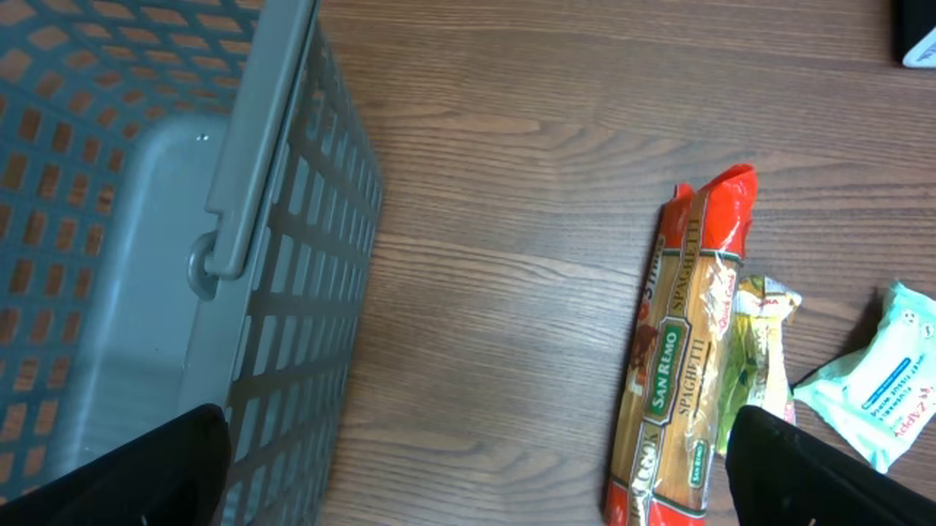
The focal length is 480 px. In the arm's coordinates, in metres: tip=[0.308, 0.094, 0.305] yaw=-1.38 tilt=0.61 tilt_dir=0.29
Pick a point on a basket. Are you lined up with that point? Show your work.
Basket: at (193, 189)
Going straight down, the gripper lands at: (493, 358)
Error right in the image ≈ -0.272 m
Error up in the image ≈ 0.149 m
Image right, in the arm's axes = (cos(yaw), sin(yaw)) = (cos(-1.38), sin(-1.38)) = (0.190, -0.982)
Image up, in the arm's axes = (-sin(yaw), cos(yaw)) = (0.982, 0.190)
Move = error right · image right + error up · image up = -0.272 · (0.190, -0.982) + 0.149 · (0.982, 0.190) = (0.095, 0.295) m
New position = tip + move = (0.308, 0.094) + (0.095, 0.295) = (0.403, 0.389) m
Length of the move = √(0.095² + 0.295²) = 0.310 m
Lined up (within 0.02 m)? 0.310 ≥ 0.02, so no
